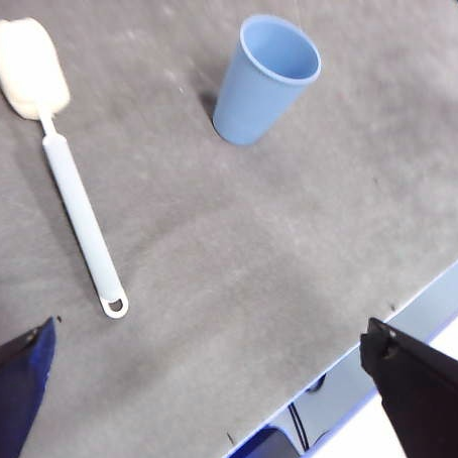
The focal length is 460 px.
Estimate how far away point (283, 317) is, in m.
0.41
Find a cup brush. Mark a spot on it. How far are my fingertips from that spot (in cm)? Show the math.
Where the fingertips would meet: at (211, 335), depth ≈ 13.3 cm
Cup brush: at (72, 198), depth ≈ 37.4 cm
Forward = object depth - fingertip depth = 37.4 - 13.3 = 24.1 cm
Right of the fingertips ≈ -11.4 cm
Down from the fingertips ≈ -6.3 cm
Straight-line distance = √(forward² + right² + down²) = √(24.1² + (-11.4)² + (-6.3)²) = 27.4 cm
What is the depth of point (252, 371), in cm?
37.9
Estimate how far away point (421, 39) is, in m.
0.75
